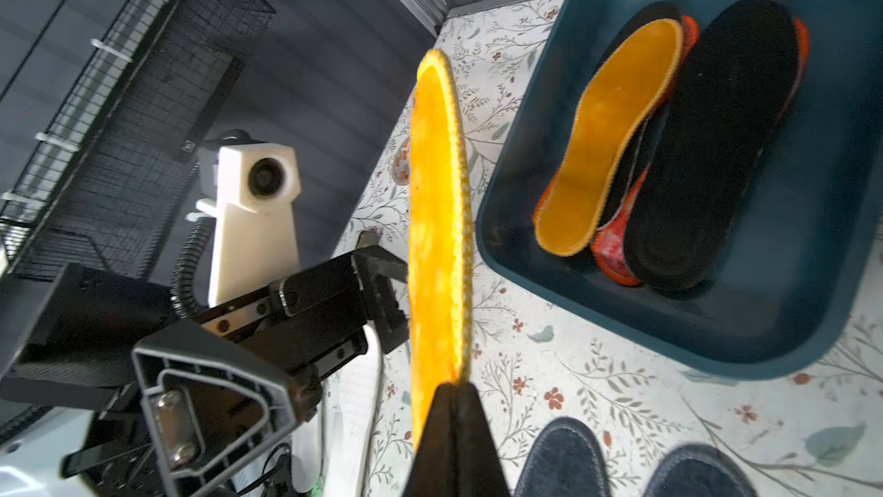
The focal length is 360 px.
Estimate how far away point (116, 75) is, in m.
0.464
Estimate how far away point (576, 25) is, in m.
0.387
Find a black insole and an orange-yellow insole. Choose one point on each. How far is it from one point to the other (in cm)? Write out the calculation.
Black insole: at (740, 67), depth ≈ 27.8 cm
Orange-yellow insole: at (627, 87), depth ≈ 33.0 cm
Difference across the image ≈ 6.4 cm
Depth difference = 33.0 − 27.8 = 5.2 cm
Straight-line distance = √(difference across the image² + depth difference²) = √(6.4² + 5.2²) = 8.2 cm
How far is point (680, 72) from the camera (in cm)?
30.9
